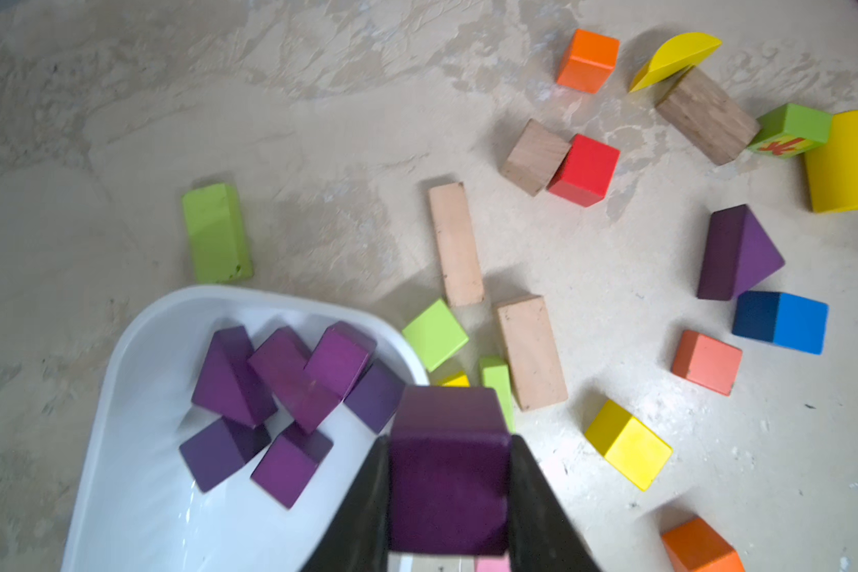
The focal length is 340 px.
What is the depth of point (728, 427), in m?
0.226
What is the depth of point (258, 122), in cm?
23.7
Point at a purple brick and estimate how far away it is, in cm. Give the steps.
Pixel: (451, 438)
Opposite edges: (390, 469), (508, 472)
Size in pixels = sqrt((508 - 390)**2 + (472 - 469)**2) = 118 px
Real size ~ 2.8 cm
Distance from the camera = focal length * real size / size in pixels = 340 * 2.8 / 118 = 8.1 cm
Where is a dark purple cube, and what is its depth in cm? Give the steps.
Pixel: (283, 472)
Opposite edges: (269, 448), (312, 476)
Size in pixels = sqrt((312 - 269)**2 + (476 - 448)**2) = 51 px
Real size ~ 2.8 cm
Distance from the camera = focal length * real size / size in pixels = 340 * 2.8 / 51 = 18.7 cm
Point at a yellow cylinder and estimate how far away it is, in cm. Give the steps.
Pixel: (841, 164)
Opposite edges: (833, 116), (849, 210)
Size in pixels = sqrt((849 - 833)**2 + (210 - 116)**2) = 95 px
Real size ~ 5.5 cm
Distance from the camera = focal length * real size / size in pixels = 340 * 5.5 / 95 = 19.7 cm
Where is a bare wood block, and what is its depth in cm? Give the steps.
Pixel: (697, 106)
Opposite edges: (673, 86), (743, 149)
Size in pixels = sqrt((743 - 673)**2 + (149 - 86)**2) = 94 px
Real size ~ 5.9 cm
Distance from the camera = focal length * real size / size in pixels = 340 * 5.9 / 94 = 21.3 cm
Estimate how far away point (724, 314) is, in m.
0.230
